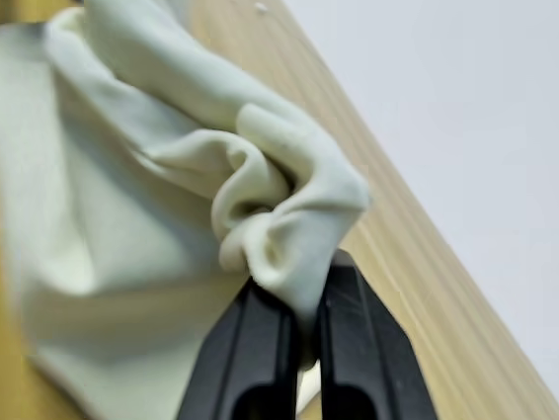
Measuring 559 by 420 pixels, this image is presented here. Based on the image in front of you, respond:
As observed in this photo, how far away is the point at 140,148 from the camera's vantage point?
3.52 inches

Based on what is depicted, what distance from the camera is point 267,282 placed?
0.197 feet

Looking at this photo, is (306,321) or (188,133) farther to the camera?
(188,133)

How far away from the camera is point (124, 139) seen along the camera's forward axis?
0.090 m

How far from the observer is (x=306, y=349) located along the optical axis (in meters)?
0.064

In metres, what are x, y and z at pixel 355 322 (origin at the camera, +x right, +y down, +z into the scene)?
(0.015, 0.022, 0.057)

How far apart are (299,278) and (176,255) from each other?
4.7 cm

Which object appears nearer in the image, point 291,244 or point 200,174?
point 291,244

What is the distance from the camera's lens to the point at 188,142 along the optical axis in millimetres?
83

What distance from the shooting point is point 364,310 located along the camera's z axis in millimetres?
59

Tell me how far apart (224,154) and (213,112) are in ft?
0.044

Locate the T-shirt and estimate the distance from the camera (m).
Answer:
(283, 223), 0.062 m

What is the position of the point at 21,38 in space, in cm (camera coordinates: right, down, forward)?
(-17.5, -11.6, 20.8)

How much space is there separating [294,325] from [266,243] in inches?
0.71

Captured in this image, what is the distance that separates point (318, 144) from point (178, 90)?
44 millimetres

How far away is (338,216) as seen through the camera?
0.065 m

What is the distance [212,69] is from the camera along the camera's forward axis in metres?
0.082
